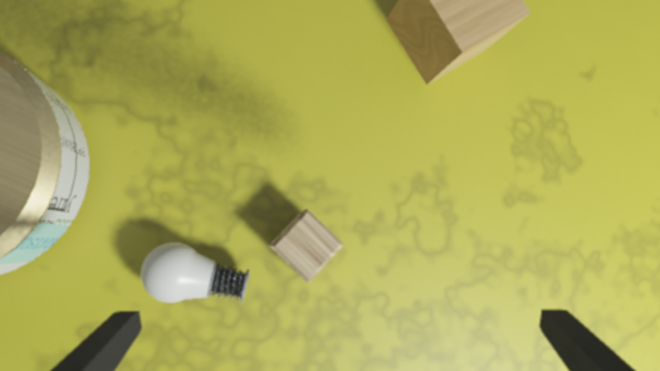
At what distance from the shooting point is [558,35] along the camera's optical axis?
0.23m

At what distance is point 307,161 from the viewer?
0.636 ft

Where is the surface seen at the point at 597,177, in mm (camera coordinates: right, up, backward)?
(136, 4, -219)

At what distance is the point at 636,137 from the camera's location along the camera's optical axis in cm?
22.6

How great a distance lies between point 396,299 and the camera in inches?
7.60

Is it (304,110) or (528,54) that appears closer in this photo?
(304,110)

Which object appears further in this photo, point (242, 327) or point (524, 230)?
point (524, 230)

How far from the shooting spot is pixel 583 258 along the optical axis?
212 millimetres

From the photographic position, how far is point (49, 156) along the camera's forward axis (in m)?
0.14

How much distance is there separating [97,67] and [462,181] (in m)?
0.17

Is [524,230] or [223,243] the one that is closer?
[223,243]

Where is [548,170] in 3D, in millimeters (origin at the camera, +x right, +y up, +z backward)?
(109, 7, -214)

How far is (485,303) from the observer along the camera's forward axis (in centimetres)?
20.0

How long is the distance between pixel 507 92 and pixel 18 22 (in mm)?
221

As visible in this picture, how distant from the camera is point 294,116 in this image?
19.5 centimetres

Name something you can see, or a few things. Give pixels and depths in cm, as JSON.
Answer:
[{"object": "cube", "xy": [454, 15], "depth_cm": 17.4}, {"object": "block", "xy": [306, 245], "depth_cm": 16.8}, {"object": "bulb", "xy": [189, 276], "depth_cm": 16.0}]

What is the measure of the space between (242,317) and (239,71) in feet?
0.35

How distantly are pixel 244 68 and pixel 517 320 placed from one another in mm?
171
